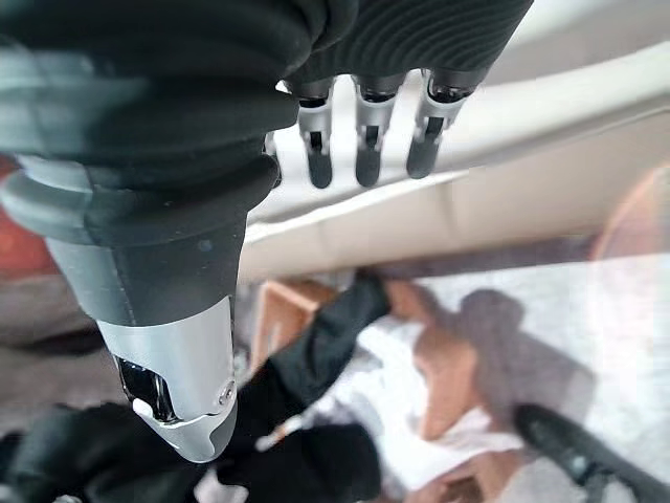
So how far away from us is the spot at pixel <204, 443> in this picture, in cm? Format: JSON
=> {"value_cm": 9}
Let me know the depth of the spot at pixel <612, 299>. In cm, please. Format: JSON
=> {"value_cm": 48}
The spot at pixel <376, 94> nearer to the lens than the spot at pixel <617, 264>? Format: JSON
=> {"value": true}
